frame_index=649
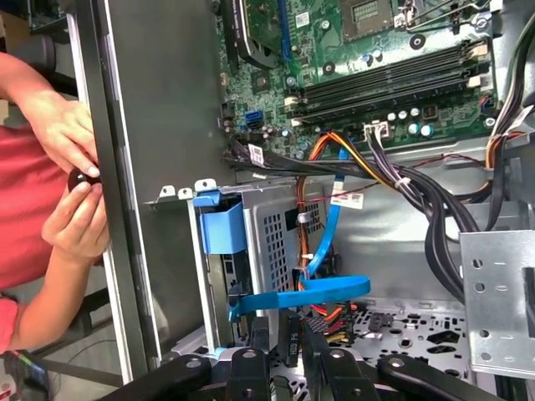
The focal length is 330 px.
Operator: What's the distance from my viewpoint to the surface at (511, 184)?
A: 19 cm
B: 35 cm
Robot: A
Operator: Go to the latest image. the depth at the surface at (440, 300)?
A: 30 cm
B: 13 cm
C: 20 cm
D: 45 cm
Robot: A
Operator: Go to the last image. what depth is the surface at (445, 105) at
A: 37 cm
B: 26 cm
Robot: B
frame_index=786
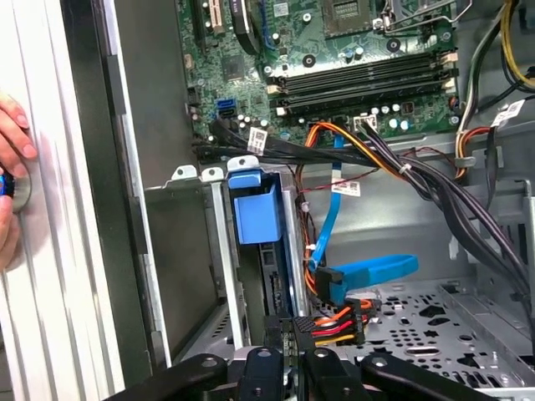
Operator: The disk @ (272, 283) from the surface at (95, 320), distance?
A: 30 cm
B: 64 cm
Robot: A
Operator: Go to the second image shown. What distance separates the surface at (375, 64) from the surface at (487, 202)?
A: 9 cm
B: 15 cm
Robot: B
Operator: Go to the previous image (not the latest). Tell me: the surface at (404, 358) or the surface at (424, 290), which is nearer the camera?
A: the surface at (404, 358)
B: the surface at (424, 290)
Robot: A
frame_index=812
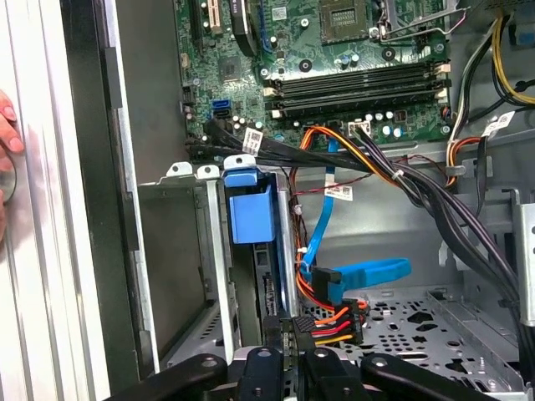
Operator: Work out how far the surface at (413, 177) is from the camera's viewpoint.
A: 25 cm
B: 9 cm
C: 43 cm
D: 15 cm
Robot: A
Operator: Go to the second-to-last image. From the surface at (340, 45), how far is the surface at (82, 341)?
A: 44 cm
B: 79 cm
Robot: A
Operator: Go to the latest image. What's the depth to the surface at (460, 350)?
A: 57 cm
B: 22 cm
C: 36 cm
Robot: B
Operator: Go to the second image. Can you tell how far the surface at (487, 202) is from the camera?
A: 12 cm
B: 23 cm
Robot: B
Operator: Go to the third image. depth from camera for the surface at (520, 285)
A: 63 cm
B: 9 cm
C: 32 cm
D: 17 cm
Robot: D
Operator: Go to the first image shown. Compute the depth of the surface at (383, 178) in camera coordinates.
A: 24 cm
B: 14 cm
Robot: A
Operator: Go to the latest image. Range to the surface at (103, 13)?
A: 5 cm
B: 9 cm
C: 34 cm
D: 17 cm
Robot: D
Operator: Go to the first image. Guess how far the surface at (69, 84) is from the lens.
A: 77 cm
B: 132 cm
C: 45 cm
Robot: A
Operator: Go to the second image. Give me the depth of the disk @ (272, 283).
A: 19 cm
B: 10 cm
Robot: A
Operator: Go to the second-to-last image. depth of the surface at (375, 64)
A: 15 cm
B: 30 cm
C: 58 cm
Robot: B
